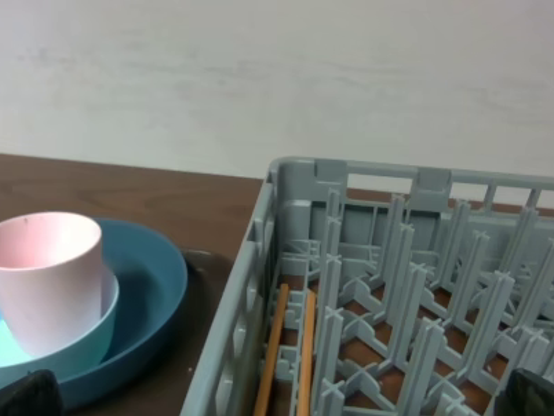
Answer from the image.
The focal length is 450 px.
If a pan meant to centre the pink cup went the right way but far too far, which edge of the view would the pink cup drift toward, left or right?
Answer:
right
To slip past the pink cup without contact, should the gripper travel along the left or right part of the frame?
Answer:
right
